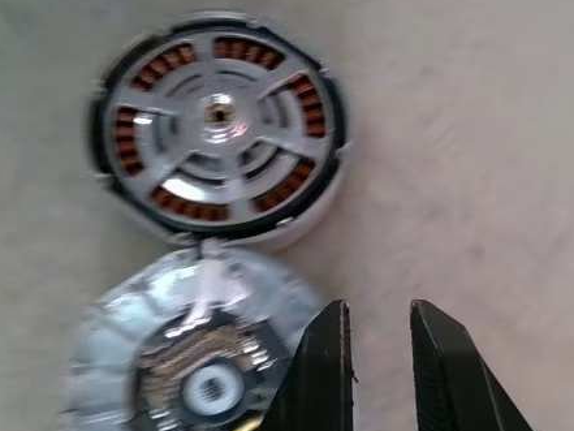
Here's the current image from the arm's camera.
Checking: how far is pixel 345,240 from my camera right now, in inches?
About 8.4 in.
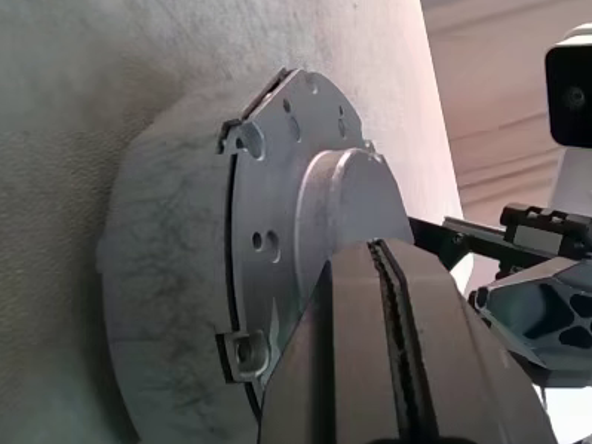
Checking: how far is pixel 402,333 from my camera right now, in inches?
About 2.8 in.
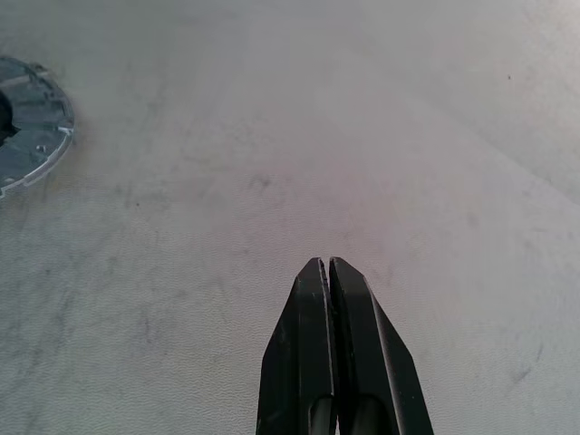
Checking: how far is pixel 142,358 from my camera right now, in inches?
About 5.1 in.
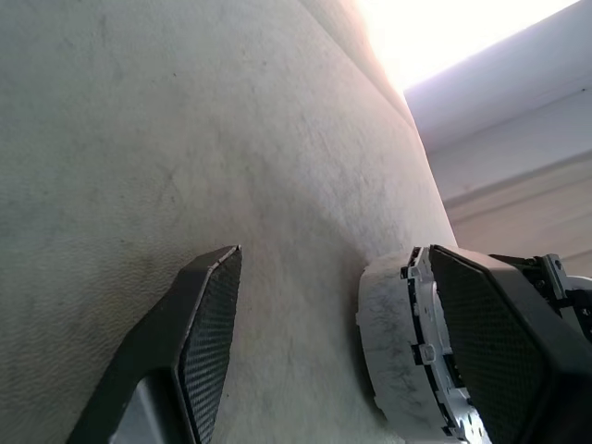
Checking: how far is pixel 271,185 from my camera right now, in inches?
About 5.8 in.
